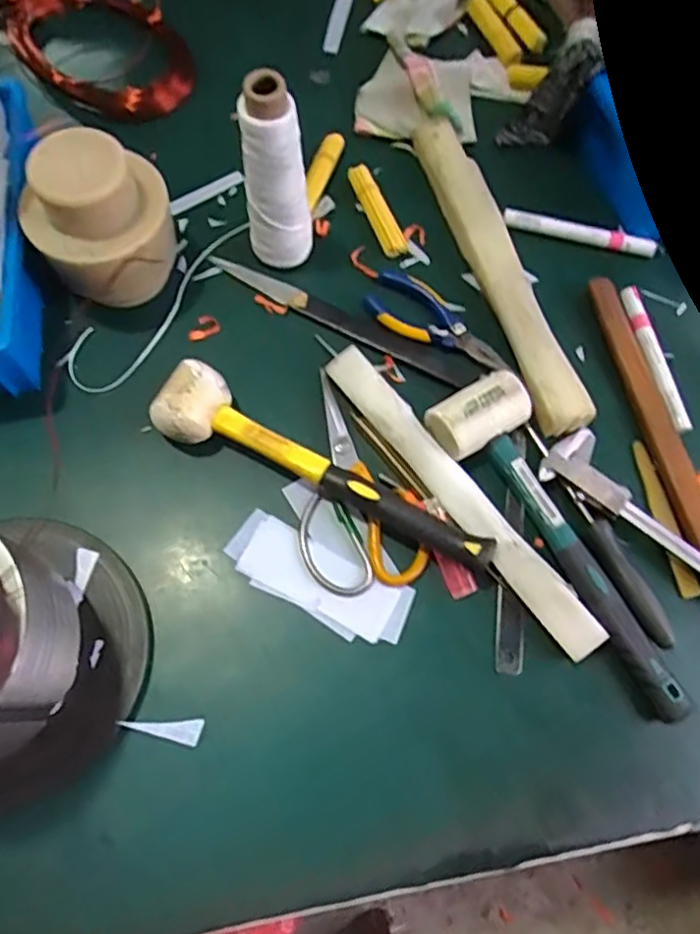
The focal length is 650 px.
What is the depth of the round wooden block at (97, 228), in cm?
53.4
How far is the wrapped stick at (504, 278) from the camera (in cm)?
58.5
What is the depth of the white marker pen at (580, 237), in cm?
61.6
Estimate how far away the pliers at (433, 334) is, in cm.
57.2
